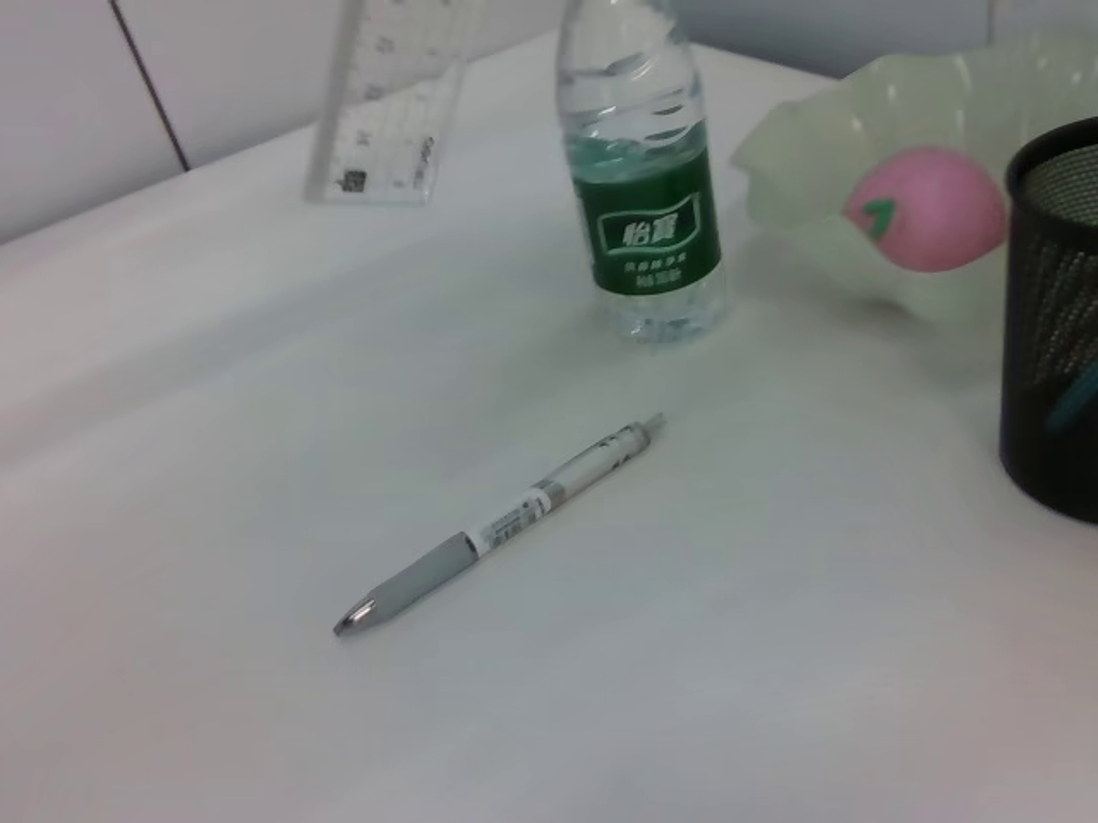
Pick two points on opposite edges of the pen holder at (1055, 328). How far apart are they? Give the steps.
Physical span ≈ 11.8 cm
Edge pixels: (1049, 132), (1049, 508)
Span in pixels = 508 - 132 = 376 px
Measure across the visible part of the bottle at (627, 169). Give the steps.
Physical span ≈ 5.8 cm
Edge pixels: (570, 177), (708, 160)
Span in pixels = √((708 - 570)² + (177 - 160)²) = 139 px
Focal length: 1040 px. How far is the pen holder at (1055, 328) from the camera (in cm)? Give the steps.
Depth = focal length · physical span / span in pixels = 1040 · 11.8 / 376 = 32.6 cm
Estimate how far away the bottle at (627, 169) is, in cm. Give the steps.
Depth = focal length · physical span / span in pixels = 1040 · 5.8 / 139 = 43.4 cm
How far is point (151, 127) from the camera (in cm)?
80.1
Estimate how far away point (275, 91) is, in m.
0.83
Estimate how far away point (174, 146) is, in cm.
81.5
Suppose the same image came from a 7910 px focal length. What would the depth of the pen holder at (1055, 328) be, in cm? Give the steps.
Depth = focal length · physical span / span in pixels = 7910 · 11.8 / 376 = 248.2 cm
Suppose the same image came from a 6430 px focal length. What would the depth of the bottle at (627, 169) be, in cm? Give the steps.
Depth = focal length · physical span / span in pixels = 6430 · 5.8 / 139 = 268.3 cm
